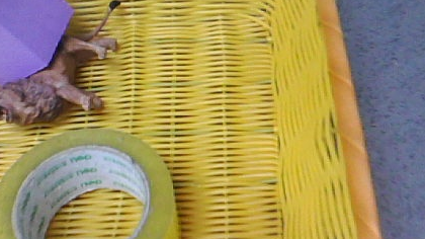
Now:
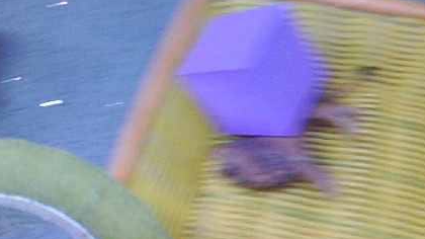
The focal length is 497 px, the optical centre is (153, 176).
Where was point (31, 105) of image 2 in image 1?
out of view
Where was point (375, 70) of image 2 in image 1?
[123, 3]
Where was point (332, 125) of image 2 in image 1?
[93, 54]
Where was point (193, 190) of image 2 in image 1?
out of view
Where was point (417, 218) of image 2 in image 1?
[178, 112]
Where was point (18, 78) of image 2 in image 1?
out of view
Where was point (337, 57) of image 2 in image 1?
out of view
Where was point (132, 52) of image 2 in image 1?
out of view
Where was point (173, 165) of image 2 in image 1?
out of view
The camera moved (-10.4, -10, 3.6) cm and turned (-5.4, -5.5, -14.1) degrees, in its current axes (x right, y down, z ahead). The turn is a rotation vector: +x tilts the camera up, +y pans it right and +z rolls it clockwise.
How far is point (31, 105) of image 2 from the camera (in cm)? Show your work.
In image 1: out of view, so can't triangulate
Estimated depth ≈ 41.8 cm
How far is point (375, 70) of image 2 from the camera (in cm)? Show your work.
In image 1: (123, 3)
Lens distortion: small
Without the rotation = (123, 3) rotated by (5.4, 5.5, 14.1) degrees = (221, -48)
Disparity in x = 221 - 375 = -154 px
Pixels from centre = 221 - 153 = 68 px
Depth = (focal length * move right - pixels from centre * move ahead) / disparity = (497 * (-10.4) - 68 * 3.6) / (-154) = (-5168.8 - 244.8) / (-154) = -5413.6 / (-154) = 35.2 cm
